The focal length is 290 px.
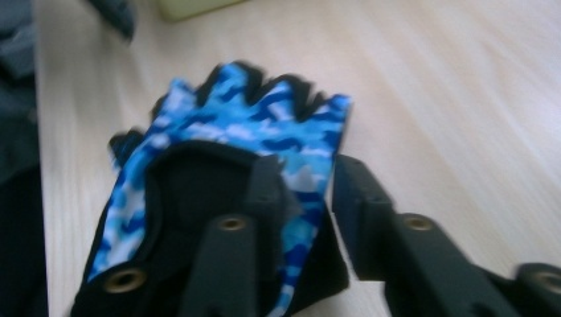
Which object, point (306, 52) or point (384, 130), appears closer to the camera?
point (384, 130)

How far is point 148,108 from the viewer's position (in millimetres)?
160

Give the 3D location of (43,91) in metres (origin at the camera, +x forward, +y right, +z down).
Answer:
(0.168, -0.139, -0.039)

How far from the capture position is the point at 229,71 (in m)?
0.136

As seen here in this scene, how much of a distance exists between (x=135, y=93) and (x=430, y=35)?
7.05 inches

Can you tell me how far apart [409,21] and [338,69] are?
0.197ft

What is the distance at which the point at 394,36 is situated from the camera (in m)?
0.175

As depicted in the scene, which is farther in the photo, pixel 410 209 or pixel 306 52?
pixel 306 52

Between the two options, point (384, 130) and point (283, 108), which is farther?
point (384, 130)

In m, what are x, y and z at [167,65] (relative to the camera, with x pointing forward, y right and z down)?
(0.172, -0.068, -0.056)

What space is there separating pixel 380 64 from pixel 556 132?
9.4 cm

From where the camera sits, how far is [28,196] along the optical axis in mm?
225

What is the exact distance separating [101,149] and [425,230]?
0.154 meters

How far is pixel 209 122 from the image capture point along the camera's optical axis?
0.413 ft

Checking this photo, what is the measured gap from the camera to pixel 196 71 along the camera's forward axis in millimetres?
169

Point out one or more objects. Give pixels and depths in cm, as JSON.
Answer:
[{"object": "glove", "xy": [225, 124], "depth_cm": 12.5}]

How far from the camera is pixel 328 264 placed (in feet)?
0.365

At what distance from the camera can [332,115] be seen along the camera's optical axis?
0.124 m
